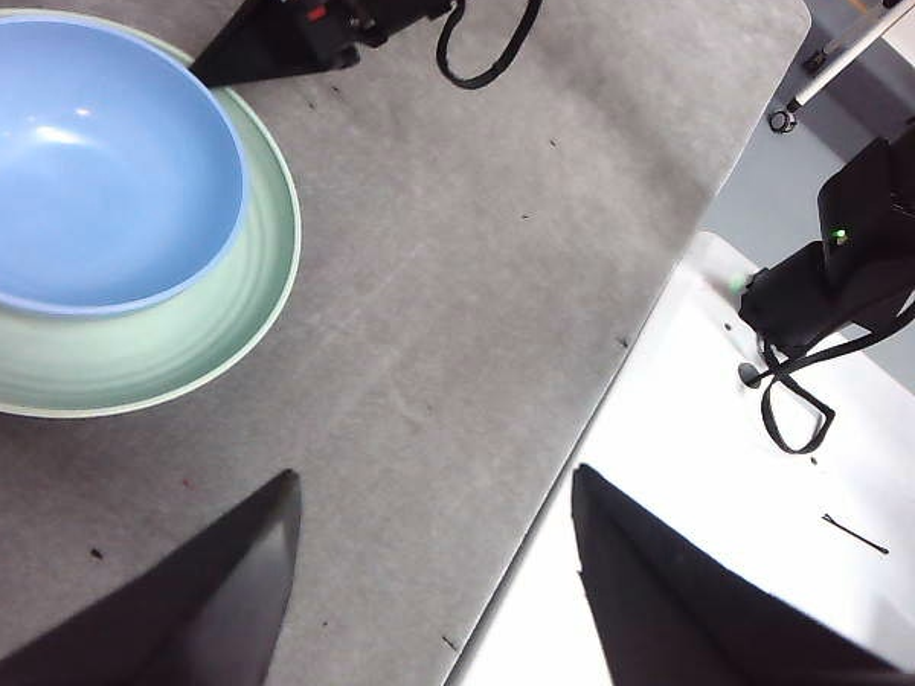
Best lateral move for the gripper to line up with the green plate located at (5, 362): left.
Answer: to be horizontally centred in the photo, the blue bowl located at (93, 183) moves right.
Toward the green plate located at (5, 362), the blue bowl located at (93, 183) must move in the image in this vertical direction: down.
